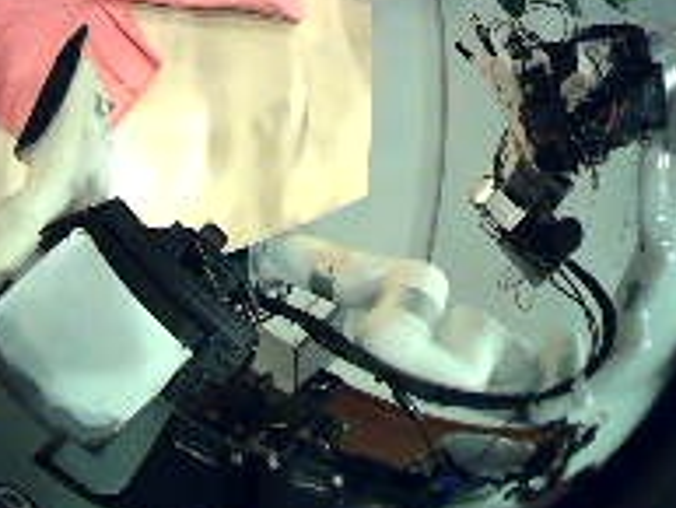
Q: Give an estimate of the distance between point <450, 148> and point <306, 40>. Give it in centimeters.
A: 84.9 cm.
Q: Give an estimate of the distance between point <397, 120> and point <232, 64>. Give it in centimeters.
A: 95.3 cm.
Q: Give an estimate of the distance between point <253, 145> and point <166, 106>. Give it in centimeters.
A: 15.0 cm.
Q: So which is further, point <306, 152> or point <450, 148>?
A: Point <450, 148>.
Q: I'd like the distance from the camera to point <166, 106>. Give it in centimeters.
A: 21.1 cm.
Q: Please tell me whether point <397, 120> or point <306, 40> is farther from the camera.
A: Point <397, 120>.
